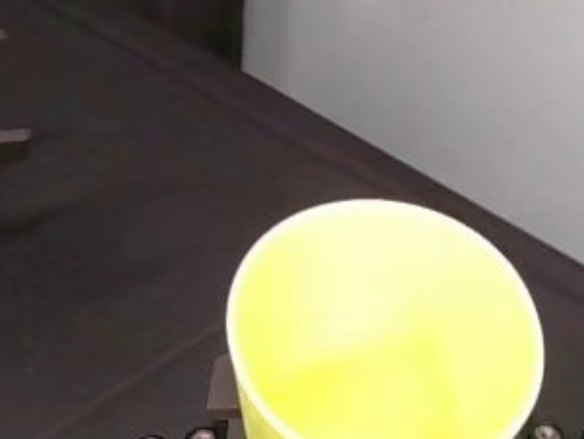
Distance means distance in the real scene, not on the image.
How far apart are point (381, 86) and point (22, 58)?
0.429 m

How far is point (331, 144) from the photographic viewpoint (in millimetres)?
589

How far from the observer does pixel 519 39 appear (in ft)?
2.463

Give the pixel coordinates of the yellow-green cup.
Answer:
(387, 366)

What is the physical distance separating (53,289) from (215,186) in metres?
0.137

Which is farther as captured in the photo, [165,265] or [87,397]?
[165,265]

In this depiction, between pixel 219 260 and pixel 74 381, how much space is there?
118 mm

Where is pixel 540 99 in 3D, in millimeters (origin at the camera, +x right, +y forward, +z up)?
(253, 759, 122)

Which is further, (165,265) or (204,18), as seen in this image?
(204,18)

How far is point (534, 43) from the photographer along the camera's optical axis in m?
0.740

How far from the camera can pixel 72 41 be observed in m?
0.700

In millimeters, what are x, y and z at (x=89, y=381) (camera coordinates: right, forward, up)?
(-101, 394, -81)

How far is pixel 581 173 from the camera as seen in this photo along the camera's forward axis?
0.758 meters

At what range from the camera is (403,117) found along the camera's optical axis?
0.910 meters

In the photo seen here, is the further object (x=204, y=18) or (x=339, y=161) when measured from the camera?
(x=204, y=18)

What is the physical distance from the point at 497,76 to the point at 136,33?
0.373m

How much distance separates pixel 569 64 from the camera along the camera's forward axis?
0.720m

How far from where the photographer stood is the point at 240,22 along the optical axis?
3.014 feet
